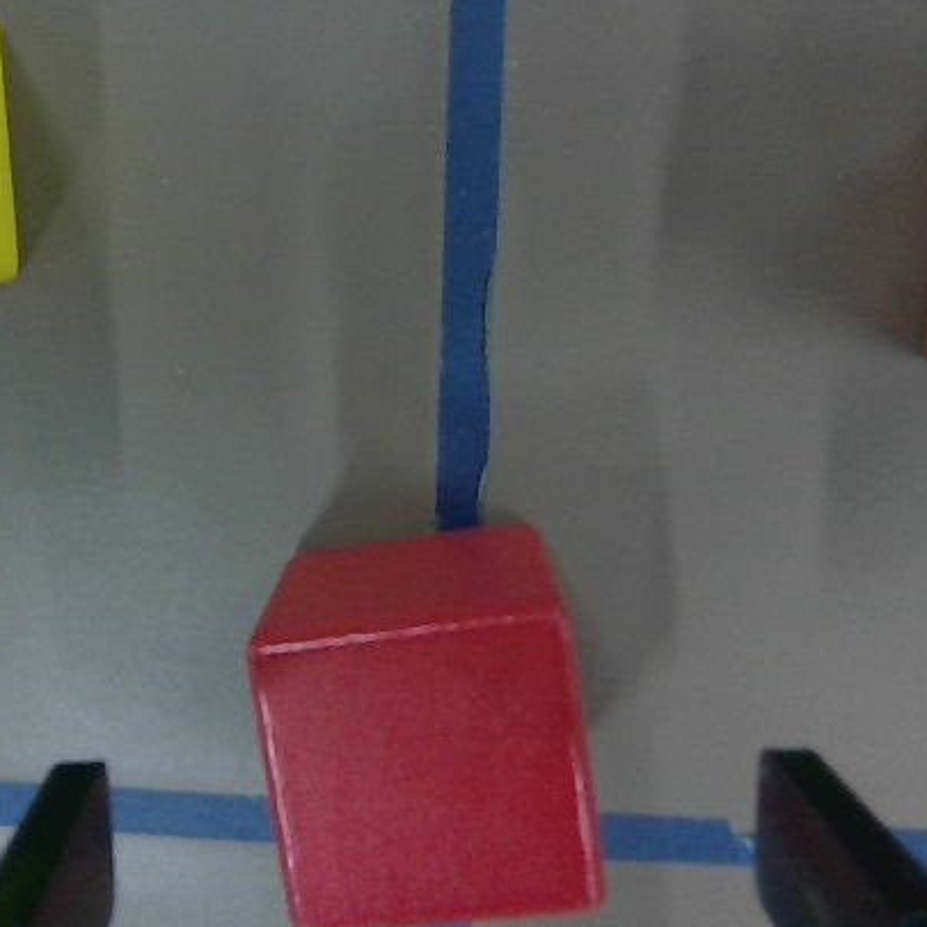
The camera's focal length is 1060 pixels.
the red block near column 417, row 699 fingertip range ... 1.2 cm.
